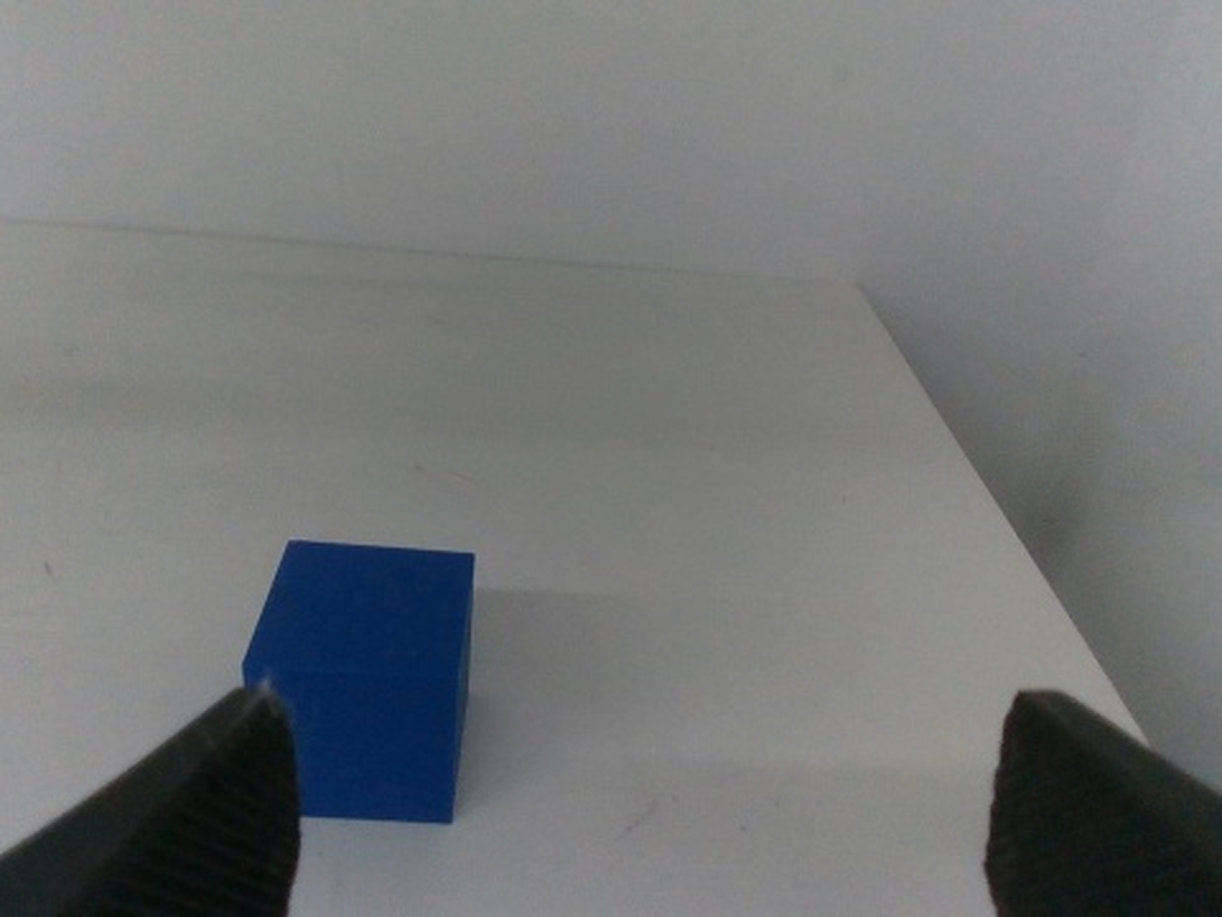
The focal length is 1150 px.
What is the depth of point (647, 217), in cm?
64.2
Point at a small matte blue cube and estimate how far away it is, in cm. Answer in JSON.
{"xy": [362, 676], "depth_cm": 26.8}
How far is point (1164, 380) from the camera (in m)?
0.596
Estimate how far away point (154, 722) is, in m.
0.318
